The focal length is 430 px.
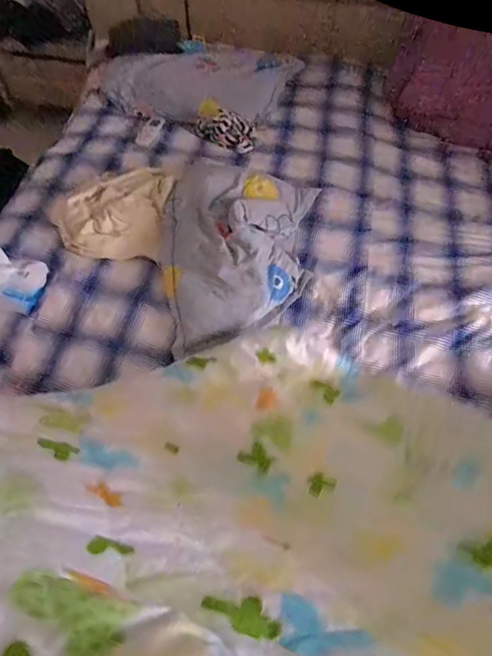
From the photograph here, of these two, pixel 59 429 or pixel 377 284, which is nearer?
pixel 59 429

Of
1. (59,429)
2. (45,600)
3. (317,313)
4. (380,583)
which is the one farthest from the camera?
(317,313)

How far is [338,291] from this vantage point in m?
1.11

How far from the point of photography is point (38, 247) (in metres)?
1.17

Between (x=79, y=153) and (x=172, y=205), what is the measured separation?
0.40m

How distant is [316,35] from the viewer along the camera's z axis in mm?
1653

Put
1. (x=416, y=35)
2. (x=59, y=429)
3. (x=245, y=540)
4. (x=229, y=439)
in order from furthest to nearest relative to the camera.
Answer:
(x=416, y=35) > (x=229, y=439) > (x=59, y=429) > (x=245, y=540)

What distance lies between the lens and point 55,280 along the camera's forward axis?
1.09 meters

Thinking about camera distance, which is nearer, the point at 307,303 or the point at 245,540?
the point at 245,540

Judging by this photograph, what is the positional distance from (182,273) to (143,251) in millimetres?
161

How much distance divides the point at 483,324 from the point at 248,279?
592 millimetres

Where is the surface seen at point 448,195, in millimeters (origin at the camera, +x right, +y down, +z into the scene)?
(621, -408, 1317)

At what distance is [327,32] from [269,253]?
3.732 feet

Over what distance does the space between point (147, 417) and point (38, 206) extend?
81.2 cm

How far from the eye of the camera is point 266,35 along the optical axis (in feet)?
5.57

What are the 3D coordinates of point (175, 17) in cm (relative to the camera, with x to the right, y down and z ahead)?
(-28.5, -126.2, 174.1)

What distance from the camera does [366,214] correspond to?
1257 mm

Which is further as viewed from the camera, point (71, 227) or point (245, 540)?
point (71, 227)

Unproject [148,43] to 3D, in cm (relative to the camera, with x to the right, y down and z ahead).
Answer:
(-38.1, -111.0, 167.5)

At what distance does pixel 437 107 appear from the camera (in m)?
1.50

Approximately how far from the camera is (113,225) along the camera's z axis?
115.3 cm

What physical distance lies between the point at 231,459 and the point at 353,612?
338 mm

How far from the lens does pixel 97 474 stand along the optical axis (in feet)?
1.81
